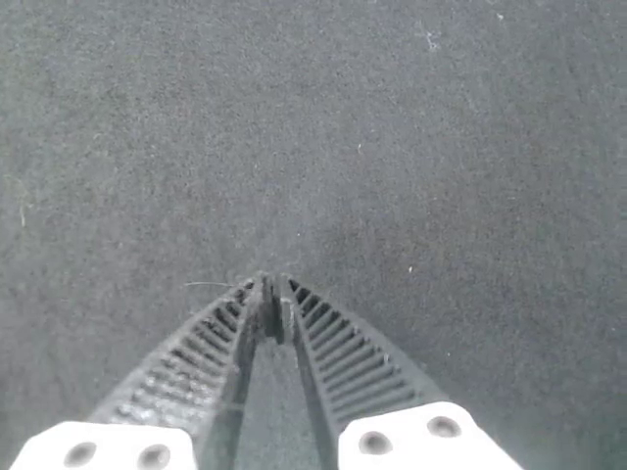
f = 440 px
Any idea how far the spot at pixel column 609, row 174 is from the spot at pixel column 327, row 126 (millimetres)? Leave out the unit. 101
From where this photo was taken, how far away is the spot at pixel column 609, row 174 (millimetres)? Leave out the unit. 156
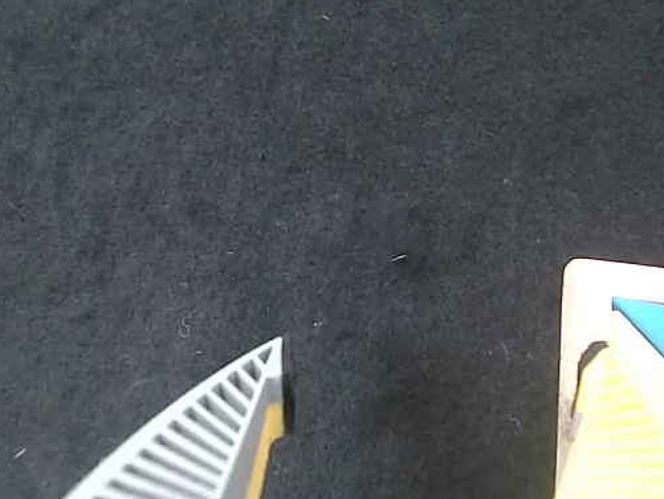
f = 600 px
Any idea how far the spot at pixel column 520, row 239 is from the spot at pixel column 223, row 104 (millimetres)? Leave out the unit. 101
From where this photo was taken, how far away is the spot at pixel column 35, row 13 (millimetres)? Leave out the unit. 213
